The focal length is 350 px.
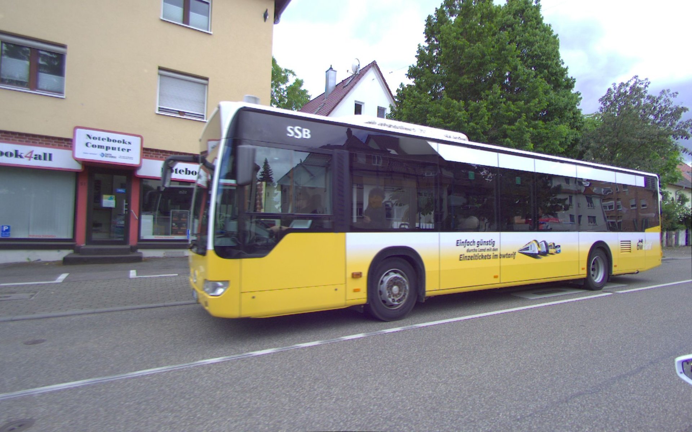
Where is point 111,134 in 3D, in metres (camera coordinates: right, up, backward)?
(-6.37, 2.19, -9.53)

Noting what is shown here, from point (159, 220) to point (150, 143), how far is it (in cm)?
441

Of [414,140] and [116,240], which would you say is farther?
[116,240]

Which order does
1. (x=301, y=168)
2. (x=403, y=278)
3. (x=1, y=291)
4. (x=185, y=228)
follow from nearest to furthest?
(x=301, y=168)
(x=403, y=278)
(x=1, y=291)
(x=185, y=228)

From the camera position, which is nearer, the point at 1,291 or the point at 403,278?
the point at 403,278

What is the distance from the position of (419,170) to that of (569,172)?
3.25 metres

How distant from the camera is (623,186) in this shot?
909 cm

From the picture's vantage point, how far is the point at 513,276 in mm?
6734

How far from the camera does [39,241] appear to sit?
9.65 meters

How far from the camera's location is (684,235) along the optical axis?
2682cm

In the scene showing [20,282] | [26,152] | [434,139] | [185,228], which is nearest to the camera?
[434,139]

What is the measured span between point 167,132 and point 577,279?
1204cm

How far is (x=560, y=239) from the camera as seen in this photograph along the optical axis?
7541 mm

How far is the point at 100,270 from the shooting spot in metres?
9.02

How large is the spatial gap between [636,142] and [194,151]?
55.4 ft

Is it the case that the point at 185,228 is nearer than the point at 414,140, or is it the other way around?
the point at 414,140

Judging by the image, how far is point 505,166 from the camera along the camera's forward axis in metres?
6.71

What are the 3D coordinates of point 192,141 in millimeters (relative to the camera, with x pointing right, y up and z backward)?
(-4997, 2375, -11350)

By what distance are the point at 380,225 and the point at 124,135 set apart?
8.21 metres

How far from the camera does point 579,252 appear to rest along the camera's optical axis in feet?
25.9

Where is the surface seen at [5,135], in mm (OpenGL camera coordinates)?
(-8848, 2055, -9149)

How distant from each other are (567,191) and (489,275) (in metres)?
7.06

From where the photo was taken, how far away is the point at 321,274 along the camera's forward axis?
4705mm
